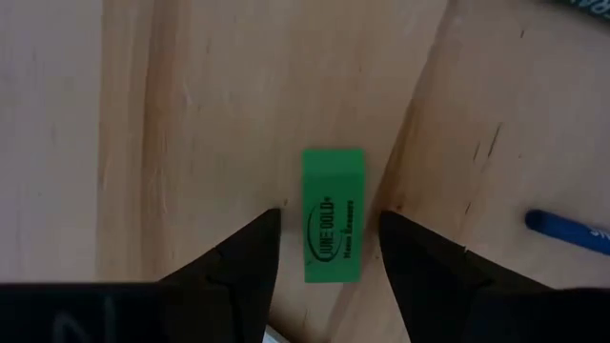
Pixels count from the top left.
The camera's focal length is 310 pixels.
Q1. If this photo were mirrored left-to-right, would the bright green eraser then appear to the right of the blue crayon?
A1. Yes.

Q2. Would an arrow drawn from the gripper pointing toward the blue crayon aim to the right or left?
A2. Right.

